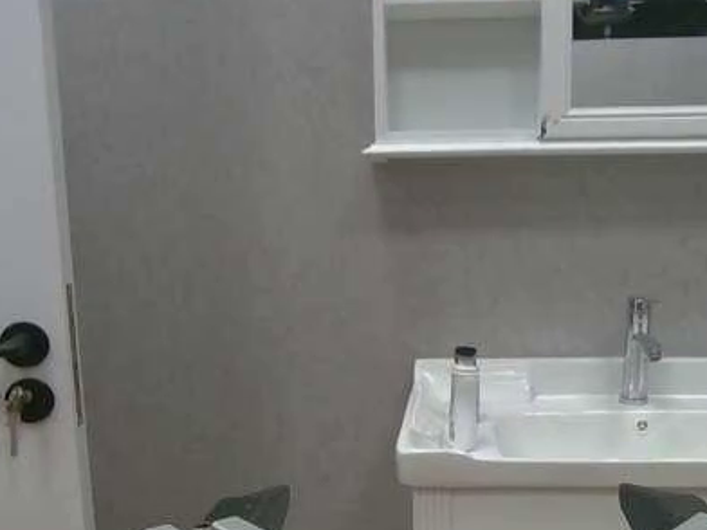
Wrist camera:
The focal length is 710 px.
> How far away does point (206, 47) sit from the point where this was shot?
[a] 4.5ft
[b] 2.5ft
[a]
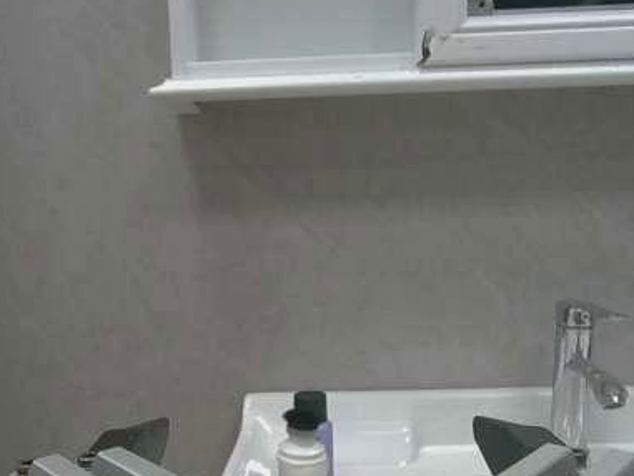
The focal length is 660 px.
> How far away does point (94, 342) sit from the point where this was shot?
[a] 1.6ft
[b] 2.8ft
[b]
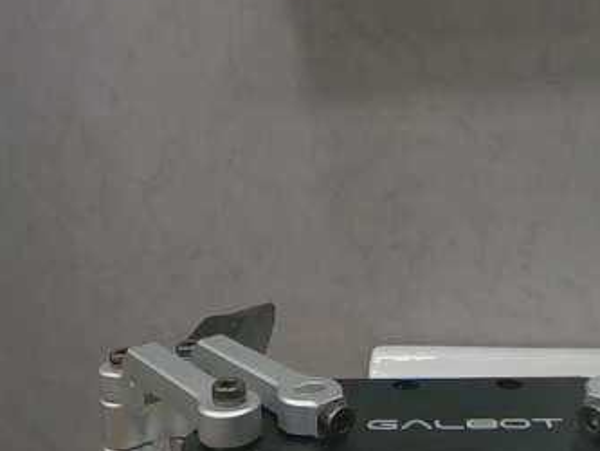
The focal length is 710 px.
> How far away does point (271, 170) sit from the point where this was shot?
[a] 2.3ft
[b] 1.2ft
[a]
